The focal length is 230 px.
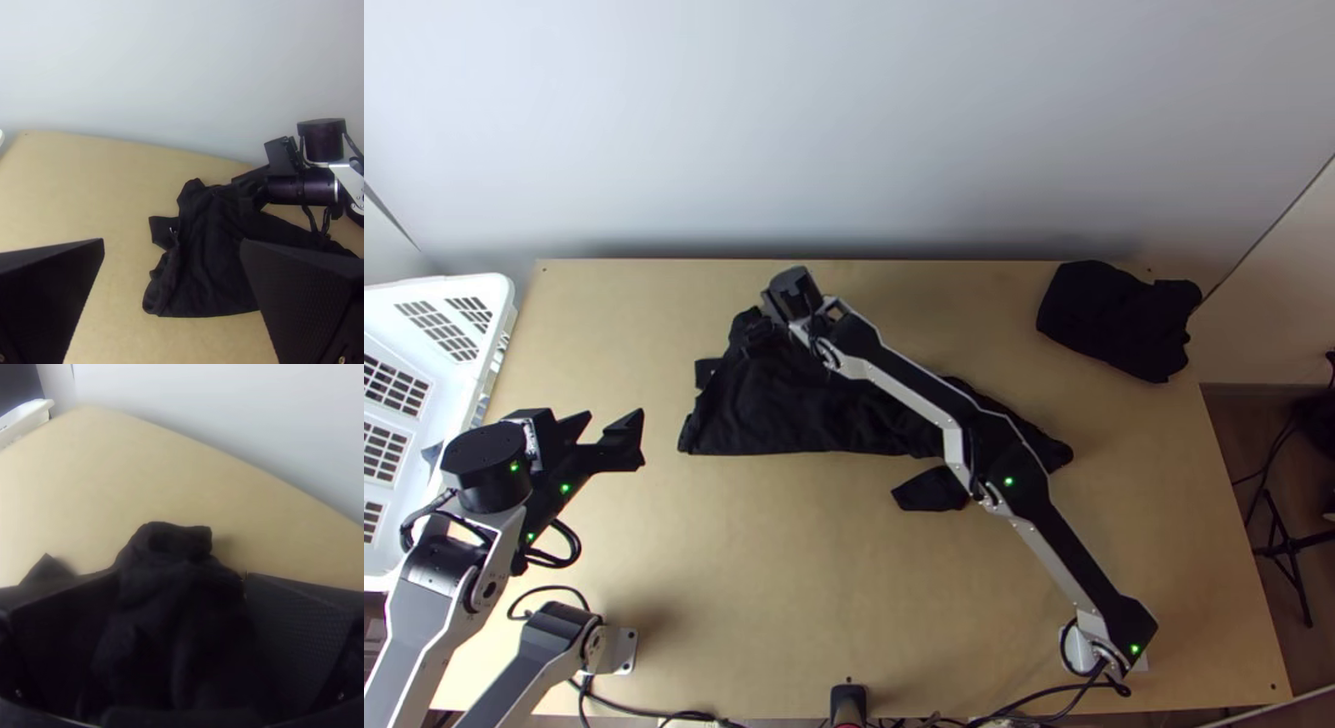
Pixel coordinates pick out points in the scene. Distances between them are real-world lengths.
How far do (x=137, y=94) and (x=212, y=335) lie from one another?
0.579 m

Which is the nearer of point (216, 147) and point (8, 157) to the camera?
point (8, 157)

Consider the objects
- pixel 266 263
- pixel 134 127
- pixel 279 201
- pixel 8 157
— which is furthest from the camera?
pixel 134 127

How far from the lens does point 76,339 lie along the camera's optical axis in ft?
0.720

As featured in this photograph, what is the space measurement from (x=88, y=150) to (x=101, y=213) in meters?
0.192

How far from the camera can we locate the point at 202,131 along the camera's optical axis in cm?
68.1

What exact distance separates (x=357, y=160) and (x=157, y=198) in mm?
351

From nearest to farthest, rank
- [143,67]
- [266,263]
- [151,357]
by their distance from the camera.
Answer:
[266,263]
[151,357]
[143,67]

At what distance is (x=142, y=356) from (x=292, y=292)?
10.23 inches

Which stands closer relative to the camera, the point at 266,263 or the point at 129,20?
the point at 266,263

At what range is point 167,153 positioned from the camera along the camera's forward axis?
0.576m

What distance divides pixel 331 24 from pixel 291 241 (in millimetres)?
612

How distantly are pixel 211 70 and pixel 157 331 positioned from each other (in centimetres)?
58.5

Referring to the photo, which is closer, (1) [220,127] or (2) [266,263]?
(2) [266,263]

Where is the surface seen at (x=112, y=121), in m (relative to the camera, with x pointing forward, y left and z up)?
(0.640, 0.201, 0.176)

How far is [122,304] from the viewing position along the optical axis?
27.7 cm

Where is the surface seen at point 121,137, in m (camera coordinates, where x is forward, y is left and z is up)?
(0.674, 0.180, 0.135)

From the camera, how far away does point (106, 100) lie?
596mm

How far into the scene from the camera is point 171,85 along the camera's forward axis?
0.582 m

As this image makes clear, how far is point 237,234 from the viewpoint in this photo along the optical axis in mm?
412

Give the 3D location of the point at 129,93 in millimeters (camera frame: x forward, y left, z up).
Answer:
(589, 140, 242)

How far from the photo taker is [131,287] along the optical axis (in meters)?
0.301

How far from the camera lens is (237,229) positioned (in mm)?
421
